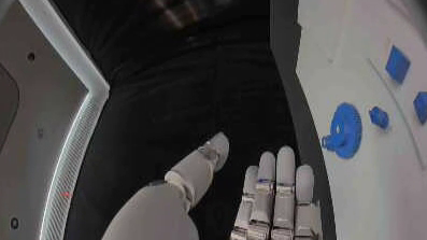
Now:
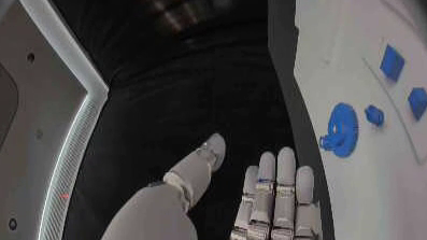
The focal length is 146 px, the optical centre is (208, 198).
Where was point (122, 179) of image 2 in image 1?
[123, 177]
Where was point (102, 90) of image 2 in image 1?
[103, 89]
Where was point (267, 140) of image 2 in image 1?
[271, 138]
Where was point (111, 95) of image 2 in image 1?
[111, 93]
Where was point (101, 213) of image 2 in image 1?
[102, 212]
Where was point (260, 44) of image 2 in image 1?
[262, 42]
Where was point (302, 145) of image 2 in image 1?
[304, 144]
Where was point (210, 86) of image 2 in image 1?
[211, 84]
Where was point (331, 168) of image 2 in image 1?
[334, 168]
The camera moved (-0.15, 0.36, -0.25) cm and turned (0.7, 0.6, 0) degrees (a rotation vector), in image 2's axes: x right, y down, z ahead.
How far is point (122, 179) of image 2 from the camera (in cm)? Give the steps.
Match in image 1: (123, 177)
Lens distortion: too large to triangulate
Depth by eye ≈ 87.8 cm
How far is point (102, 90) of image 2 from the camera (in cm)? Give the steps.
Match in image 1: (103, 89)
Lens distortion: too large to triangulate
Depth by eye ≈ 121.2 cm
